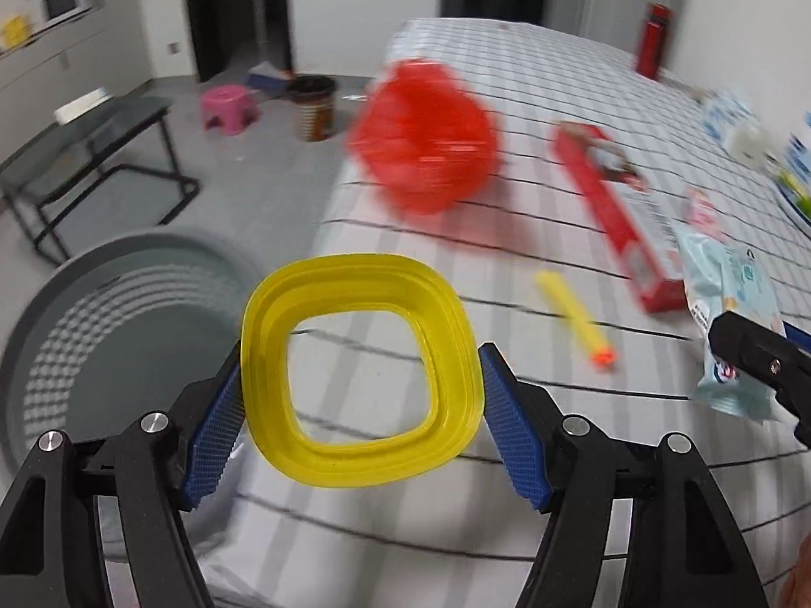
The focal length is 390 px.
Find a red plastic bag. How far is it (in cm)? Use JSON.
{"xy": [423, 143], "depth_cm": 23.3}
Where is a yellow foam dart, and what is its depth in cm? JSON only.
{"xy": [576, 319], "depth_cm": 19.7}
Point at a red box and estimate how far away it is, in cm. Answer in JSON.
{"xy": [610, 206], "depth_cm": 24.7}
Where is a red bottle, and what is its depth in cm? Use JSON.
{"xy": [654, 40], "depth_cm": 58.3}
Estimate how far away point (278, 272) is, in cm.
12.0
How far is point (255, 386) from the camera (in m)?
0.101
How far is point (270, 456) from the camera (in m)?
0.091
